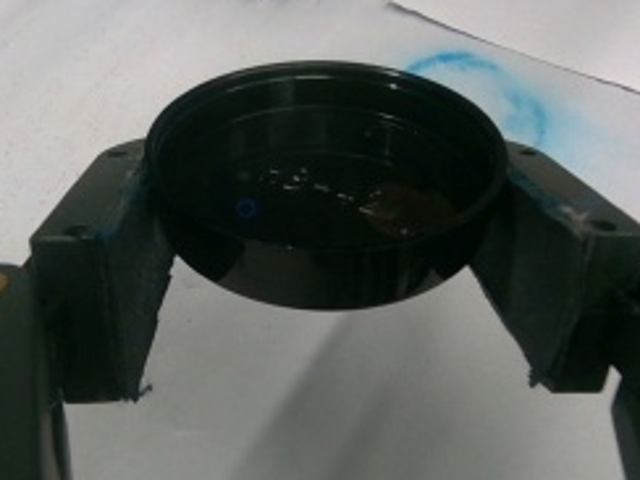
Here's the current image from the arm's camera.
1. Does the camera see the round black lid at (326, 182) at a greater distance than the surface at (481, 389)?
No.
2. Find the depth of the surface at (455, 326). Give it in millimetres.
143 millimetres.
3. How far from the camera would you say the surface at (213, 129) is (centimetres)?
9.3 centimetres.
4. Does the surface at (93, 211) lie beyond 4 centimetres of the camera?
Yes.
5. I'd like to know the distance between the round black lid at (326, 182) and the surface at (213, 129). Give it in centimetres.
2.1 centimetres.
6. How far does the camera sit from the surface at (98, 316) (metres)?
0.068 metres.
